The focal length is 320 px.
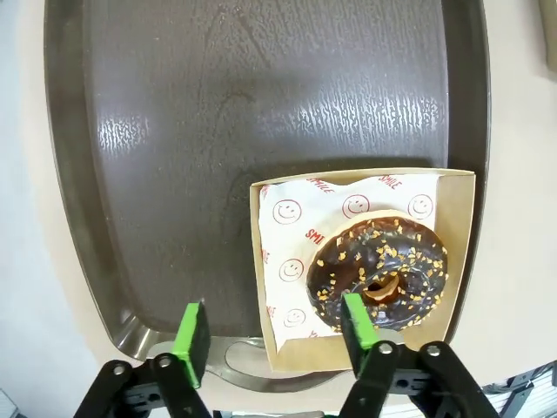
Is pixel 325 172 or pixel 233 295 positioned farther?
pixel 233 295

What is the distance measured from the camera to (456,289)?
18.5 cm

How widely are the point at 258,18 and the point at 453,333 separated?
0.860 feet

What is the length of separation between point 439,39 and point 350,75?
0.220ft

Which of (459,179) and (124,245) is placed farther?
(124,245)

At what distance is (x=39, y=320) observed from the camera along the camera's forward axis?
0.903 ft

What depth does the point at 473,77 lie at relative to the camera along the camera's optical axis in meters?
0.155

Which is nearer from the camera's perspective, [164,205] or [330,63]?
[330,63]

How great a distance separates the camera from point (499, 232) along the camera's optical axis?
208mm

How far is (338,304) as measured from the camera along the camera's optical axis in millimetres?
185

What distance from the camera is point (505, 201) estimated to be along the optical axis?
199 millimetres

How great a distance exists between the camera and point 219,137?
193mm

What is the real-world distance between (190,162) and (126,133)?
52mm

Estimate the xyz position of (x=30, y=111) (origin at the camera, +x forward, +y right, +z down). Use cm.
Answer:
(19.5, -20.6, -8.5)

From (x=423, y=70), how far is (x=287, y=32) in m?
0.088

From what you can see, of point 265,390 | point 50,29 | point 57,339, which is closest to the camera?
point 50,29

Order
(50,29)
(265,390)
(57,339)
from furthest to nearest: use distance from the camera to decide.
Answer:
(57,339)
(265,390)
(50,29)

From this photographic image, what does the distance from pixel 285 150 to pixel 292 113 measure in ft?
0.076

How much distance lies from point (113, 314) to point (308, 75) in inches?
9.40

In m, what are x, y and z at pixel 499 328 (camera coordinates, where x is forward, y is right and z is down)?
(0.240, 0.217, 0.114)

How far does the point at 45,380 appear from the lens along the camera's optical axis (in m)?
0.322

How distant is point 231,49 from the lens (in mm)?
174

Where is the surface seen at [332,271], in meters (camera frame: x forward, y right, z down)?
(0.180, 0.032, 0.034)
